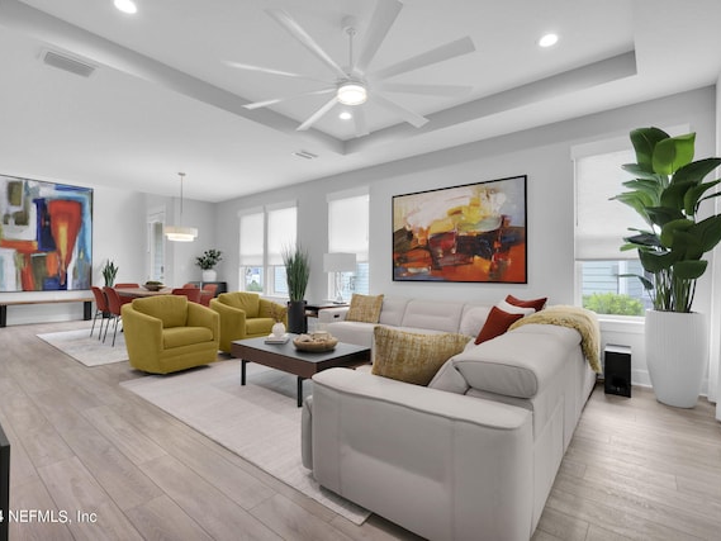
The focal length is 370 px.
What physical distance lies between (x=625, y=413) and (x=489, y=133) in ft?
10.7

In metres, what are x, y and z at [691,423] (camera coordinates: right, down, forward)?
(2.51, 1.16, 2.81)

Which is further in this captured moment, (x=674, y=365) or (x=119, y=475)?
(x=674, y=365)

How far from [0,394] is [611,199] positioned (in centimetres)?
586

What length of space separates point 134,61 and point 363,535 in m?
3.95

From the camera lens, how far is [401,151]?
5.20 meters

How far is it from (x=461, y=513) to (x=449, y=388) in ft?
1.57

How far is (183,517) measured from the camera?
1.75 meters

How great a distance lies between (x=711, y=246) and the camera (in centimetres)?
283

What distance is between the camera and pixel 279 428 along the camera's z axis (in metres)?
2.70

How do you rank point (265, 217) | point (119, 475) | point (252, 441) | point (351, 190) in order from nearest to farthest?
1. point (119, 475)
2. point (252, 441)
3. point (351, 190)
4. point (265, 217)

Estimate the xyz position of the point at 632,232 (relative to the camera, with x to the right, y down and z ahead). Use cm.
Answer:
(284, -40, 386)

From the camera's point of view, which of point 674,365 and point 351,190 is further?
point 351,190

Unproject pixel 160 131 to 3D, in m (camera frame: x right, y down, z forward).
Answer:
(-2.47, -1.72, 4.61)

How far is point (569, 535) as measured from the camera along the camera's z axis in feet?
5.34

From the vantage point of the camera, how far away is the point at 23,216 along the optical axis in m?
7.23

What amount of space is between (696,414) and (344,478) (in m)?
3.02

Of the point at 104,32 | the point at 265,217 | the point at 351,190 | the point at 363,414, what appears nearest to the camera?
the point at 363,414

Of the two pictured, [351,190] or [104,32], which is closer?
[104,32]

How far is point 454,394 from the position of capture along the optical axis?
1.62 metres

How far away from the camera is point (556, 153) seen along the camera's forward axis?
4.18 metres

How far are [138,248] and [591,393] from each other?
944cm

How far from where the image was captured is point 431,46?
313 cm
